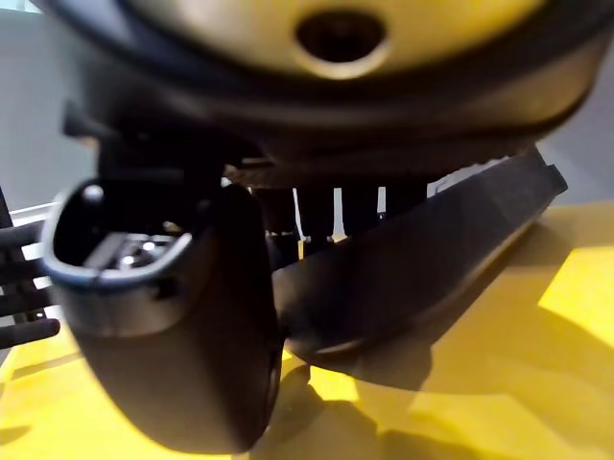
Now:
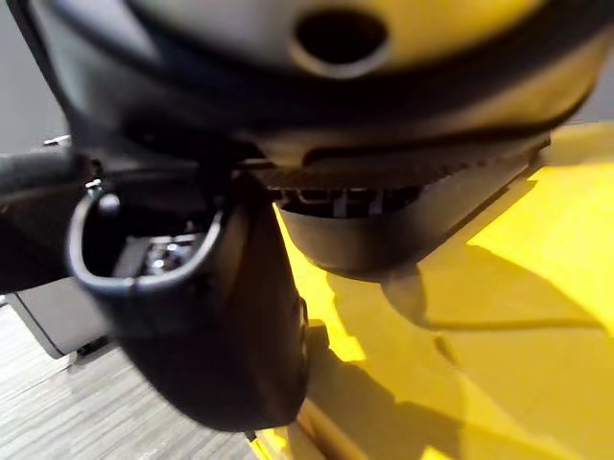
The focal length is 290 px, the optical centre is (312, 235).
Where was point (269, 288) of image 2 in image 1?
on the gripper
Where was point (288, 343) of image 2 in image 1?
on the gripper
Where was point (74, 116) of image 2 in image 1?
on the gripper
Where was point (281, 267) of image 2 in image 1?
on the gripper
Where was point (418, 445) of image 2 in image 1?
out of view
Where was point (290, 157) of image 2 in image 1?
moved
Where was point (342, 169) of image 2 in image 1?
on the gripper
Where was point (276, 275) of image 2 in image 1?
on the gripper
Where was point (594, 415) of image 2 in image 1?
out of view
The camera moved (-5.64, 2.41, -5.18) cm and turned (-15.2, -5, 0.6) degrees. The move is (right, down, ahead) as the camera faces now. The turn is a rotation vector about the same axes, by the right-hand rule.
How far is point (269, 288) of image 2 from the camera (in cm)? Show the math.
Same point in image 1: it moves with the camera, so can't triangulate
Estimated depth ≈ 7.5 cm
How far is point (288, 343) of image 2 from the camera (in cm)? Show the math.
Same point in image 1: it moves with the camera, so can't triangulate
Estimated depth ≈ 8.8 cm
